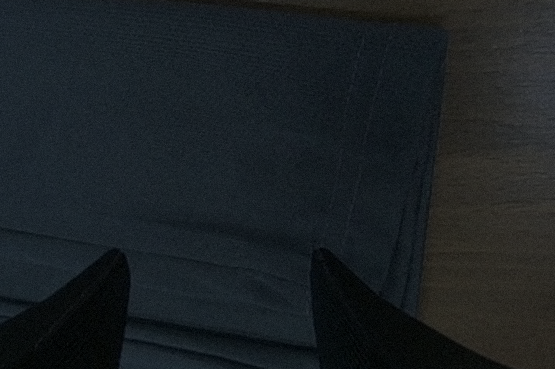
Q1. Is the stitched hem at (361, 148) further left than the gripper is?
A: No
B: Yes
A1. A: No

